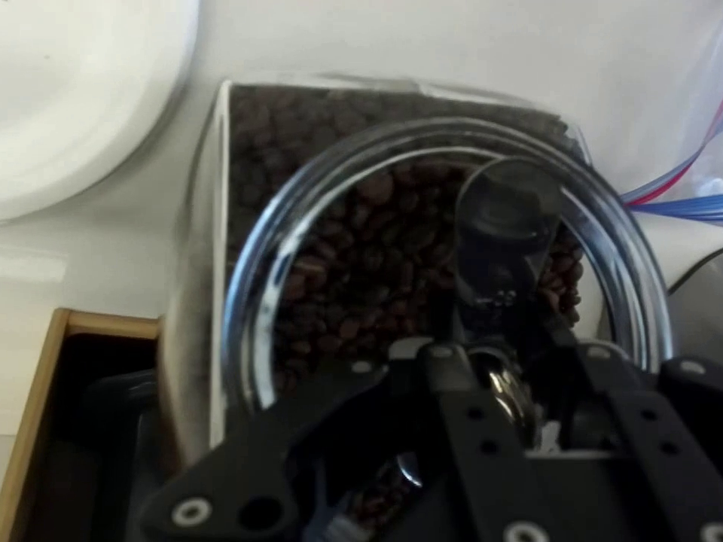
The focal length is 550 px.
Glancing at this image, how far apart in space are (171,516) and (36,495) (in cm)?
24.1

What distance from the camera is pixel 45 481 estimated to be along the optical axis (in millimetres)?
284

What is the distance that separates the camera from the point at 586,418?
4.26 inches

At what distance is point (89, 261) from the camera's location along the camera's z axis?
11.42 inches

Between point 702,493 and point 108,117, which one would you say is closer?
point 702,493

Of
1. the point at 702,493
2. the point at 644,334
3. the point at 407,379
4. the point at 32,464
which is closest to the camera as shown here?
the point at 702,493

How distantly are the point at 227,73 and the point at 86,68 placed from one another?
0.054m

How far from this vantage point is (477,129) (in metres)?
0.150

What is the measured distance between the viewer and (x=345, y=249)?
159mm

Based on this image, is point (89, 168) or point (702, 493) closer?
point (702, 493)

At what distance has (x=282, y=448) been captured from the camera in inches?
3.74

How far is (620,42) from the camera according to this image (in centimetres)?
25.7

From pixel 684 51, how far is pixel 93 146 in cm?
27.9

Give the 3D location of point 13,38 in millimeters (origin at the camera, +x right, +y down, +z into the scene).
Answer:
(-131, -88, 215)

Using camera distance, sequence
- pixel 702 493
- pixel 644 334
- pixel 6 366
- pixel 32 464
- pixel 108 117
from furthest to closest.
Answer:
pixel 6 366
pixel 32 464
pixel 108 117
pixel 644 334
pixel 702 493

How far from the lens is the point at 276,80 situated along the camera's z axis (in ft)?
0.783

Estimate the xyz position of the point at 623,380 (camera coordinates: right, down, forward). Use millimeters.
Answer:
(55, 23, 114)

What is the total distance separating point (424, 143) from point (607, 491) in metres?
0.097

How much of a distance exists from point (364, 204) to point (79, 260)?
0.651 ft

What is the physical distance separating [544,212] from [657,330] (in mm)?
67

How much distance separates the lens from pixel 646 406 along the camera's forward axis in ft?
0.319

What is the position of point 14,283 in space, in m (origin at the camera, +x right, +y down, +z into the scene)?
(-0.177, 0.006, 0.291)

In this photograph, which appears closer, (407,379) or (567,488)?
(567,488)
